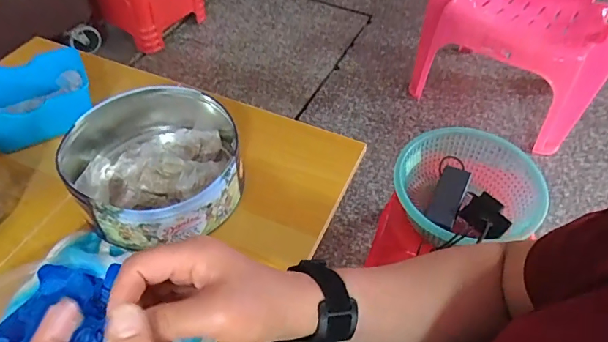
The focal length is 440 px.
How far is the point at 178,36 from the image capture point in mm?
1470

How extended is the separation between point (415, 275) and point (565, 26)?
100.3 cm

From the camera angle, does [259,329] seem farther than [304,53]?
No

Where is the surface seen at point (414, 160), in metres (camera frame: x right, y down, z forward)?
(0.195, -0.018, 0.772)

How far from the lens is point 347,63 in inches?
54.19

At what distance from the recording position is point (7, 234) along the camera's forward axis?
19.52 inches

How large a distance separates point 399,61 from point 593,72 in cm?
52.9

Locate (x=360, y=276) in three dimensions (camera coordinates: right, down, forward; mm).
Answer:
(45, 84, 351)

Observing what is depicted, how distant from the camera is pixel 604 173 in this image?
1.11m

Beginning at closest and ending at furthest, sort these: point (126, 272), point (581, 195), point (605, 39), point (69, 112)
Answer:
point (126, 272) → point (69, 112) → point (605, 39) → point (581, 195)

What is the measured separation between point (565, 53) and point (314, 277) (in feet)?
3.11

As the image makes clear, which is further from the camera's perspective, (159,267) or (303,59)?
(303,59)

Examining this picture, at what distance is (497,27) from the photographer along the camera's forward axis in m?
1.06

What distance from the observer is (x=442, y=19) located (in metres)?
1.08

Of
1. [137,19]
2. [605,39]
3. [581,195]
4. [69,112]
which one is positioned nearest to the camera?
[69,112]

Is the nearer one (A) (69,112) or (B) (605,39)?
(A) (69,112)

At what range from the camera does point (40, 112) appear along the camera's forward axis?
54.0 cm

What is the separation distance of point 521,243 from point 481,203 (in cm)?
31.1

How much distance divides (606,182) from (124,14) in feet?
4.63

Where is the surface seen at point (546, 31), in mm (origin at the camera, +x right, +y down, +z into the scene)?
(582, -333, 1049)

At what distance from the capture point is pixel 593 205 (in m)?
1.07

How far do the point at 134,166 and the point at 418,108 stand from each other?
3.080ft

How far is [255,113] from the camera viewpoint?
1.956 ft
